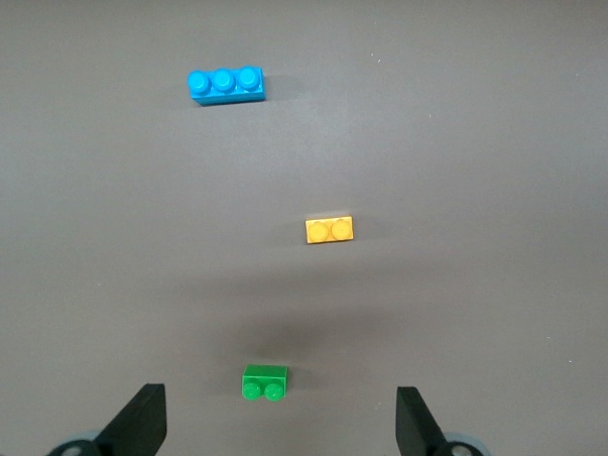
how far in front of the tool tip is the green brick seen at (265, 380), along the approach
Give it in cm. 38 centimeters along the approach axis.
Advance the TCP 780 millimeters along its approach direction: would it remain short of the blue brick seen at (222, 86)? no
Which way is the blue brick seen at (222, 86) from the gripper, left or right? That's left.
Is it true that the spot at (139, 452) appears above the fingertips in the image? No.
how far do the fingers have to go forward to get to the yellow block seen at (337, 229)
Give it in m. Close to 0.37 meters.
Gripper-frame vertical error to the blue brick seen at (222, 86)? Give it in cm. The up/down move of the end effector in its own frame that lines it up with the blue brick seen at (222, 86) is 23 centimeters up.
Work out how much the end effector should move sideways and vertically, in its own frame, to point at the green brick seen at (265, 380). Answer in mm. Shift 51 millimeters to the left and 165 millimeters down.
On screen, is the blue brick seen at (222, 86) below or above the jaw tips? In the 2D image, the blue brick seen at (222, 86) is above the jaw tips.
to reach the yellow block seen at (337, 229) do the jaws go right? yes
